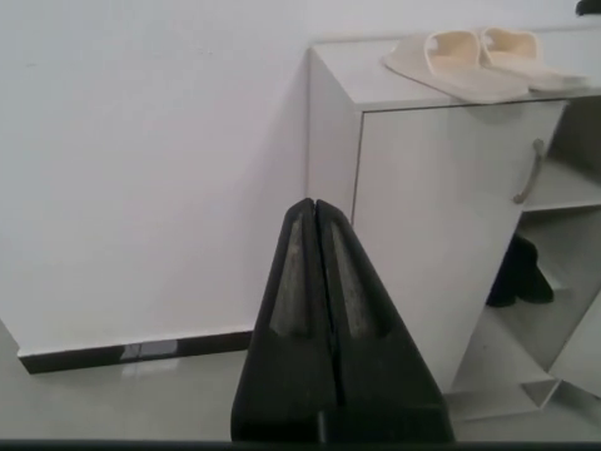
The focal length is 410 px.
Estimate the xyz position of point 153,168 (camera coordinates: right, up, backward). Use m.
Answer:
(-0.267, 0.104, -0.734)

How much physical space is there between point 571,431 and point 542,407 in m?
0.07

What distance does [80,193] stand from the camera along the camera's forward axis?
73.9 cm

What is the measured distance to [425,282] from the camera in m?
0.62

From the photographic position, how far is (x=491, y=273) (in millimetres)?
635

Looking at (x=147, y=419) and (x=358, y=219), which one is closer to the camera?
(x=358, y=219)

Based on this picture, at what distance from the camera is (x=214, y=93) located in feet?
2.20

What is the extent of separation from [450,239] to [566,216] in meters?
0.40

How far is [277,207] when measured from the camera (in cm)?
82.6

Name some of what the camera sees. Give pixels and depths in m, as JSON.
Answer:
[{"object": "cabinet", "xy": [433, 213], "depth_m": 0.540}]

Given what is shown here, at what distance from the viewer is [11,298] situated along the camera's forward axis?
0.86 metres

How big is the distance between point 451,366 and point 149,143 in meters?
0.70

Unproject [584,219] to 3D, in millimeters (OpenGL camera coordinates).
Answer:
(530, 11, -787)

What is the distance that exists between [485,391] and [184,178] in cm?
79.7

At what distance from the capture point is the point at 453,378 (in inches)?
32.59

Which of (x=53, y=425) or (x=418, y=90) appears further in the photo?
(x=53, y=425)

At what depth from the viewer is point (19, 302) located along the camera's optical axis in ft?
2.87
